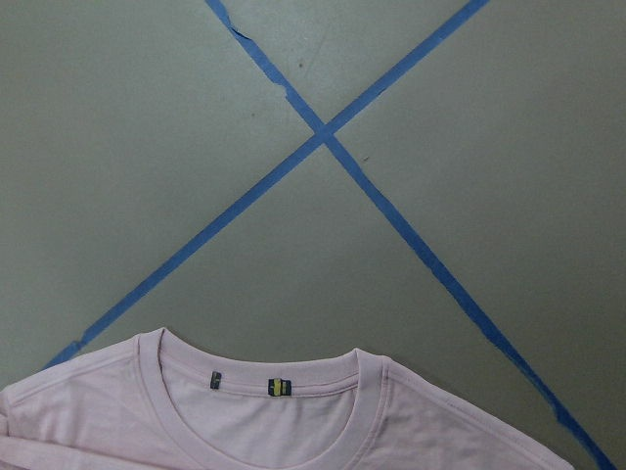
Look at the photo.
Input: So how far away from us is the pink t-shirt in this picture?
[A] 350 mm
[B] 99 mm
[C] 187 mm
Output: [A] 350 mm
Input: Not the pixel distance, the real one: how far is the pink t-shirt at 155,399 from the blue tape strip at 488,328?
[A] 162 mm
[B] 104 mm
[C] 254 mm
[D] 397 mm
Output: [C] 254 mm
